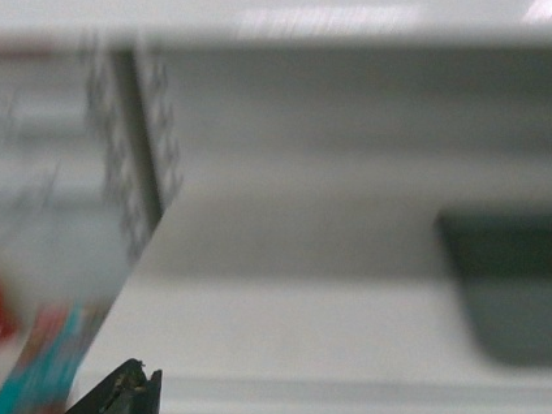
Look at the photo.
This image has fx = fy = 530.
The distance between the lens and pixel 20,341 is 81 cm.
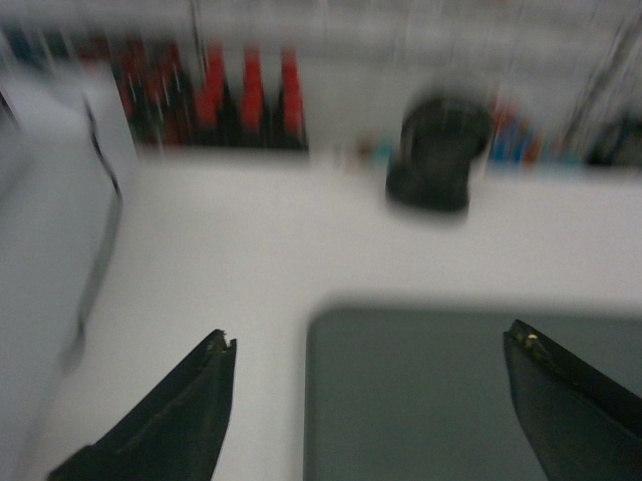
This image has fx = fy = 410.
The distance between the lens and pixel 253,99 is 68 cm.
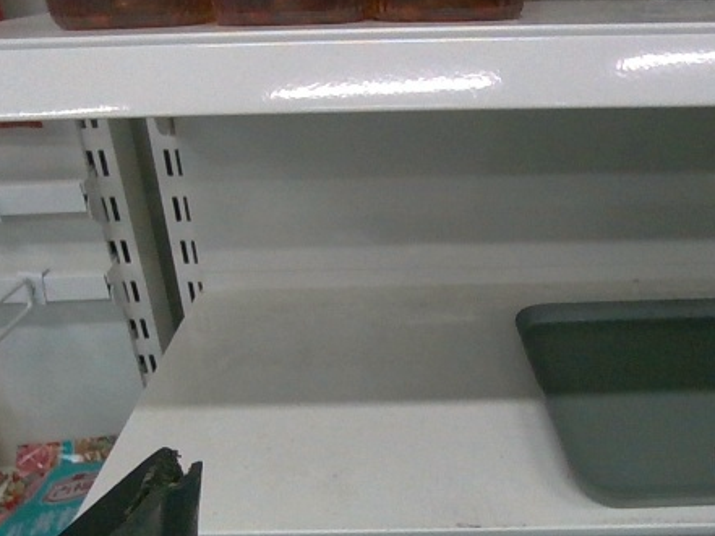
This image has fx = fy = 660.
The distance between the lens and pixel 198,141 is 65 cm.
